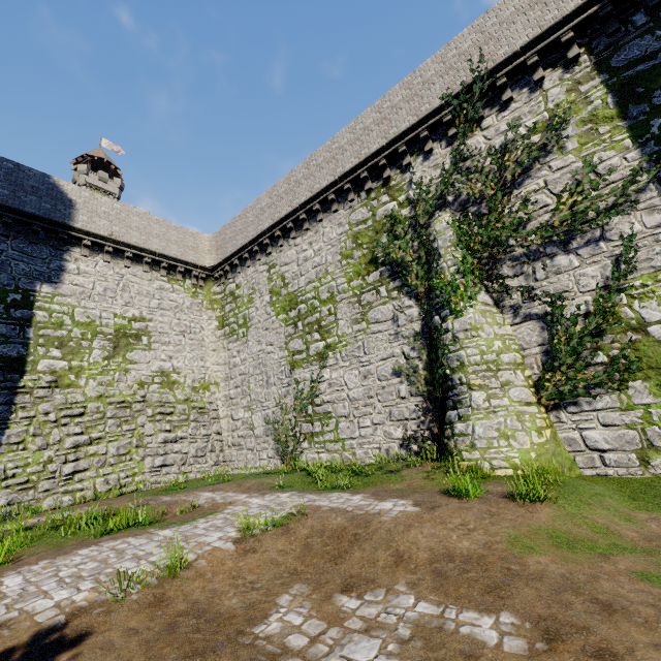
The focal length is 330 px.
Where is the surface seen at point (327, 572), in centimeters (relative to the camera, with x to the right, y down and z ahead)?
(-4, 420, 573)

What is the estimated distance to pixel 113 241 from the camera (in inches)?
714

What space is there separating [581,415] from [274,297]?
14547mm

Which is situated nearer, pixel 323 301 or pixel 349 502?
pixel 349 502

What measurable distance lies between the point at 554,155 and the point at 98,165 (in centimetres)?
7495

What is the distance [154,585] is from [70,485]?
1122 centimetres

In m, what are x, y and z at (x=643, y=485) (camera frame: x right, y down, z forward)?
(7.62, 3.78, 8.04)

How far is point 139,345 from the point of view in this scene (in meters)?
18.1

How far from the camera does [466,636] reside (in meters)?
3.75

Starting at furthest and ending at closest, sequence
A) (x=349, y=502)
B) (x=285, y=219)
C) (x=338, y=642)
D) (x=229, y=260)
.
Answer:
(x=229, y=260) > (x=285, y=219) > (x=349, y=502) > (x=338, y=642)

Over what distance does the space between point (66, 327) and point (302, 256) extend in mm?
11857

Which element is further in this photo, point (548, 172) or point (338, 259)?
point (338, 259)

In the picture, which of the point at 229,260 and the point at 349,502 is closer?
the point at 349,502

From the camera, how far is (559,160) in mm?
10633

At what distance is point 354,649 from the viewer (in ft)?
12.6

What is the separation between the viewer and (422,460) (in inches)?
469

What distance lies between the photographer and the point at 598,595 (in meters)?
4.23

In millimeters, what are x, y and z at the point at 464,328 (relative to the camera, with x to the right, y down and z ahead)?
(4344, -50, 10734)

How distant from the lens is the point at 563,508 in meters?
6.68

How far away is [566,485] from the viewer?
7.74 m

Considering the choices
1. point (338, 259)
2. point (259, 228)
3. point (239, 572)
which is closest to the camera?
point (239, 572)

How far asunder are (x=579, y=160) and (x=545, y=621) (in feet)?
39.4

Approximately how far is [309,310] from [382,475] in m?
8.83
